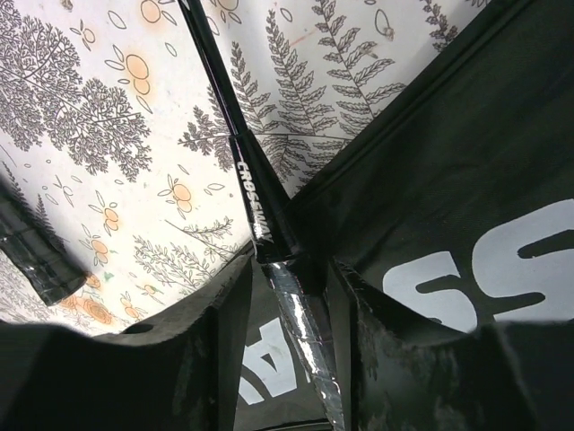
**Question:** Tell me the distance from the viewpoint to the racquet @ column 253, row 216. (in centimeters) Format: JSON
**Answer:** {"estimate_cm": 12.7}

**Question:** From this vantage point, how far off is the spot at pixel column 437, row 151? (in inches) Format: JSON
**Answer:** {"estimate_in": 4.6}

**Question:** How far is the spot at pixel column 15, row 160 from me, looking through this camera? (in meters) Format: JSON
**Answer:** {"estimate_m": 0.213}

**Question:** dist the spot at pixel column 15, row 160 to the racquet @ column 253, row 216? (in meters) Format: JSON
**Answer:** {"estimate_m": 0.181}

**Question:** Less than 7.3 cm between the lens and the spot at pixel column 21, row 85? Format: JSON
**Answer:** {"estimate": false}

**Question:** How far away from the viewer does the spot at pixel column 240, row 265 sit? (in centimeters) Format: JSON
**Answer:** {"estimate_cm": 12.9}

